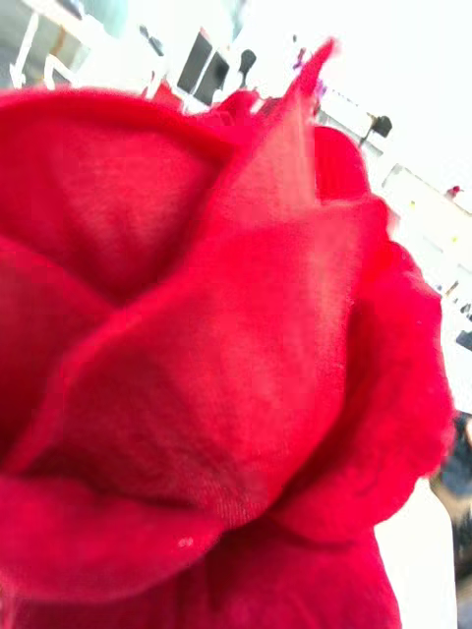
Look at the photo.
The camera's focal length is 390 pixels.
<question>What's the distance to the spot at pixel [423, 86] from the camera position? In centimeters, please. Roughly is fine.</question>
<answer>Depth: 472 cm.</answer>
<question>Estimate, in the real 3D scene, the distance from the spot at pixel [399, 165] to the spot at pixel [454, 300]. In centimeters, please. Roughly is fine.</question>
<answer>Around 192 cm, point to point.</answer>
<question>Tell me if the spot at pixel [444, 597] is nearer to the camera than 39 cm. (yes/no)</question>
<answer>No</answer>
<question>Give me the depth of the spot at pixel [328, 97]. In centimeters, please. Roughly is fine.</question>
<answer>548 cm or so.</answer>
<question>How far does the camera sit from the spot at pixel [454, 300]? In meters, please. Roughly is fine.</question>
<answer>I'd estimate 4.89 m.</answer>
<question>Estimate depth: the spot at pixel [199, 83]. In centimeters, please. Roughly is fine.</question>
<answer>The depth is 288 cm.</answer>
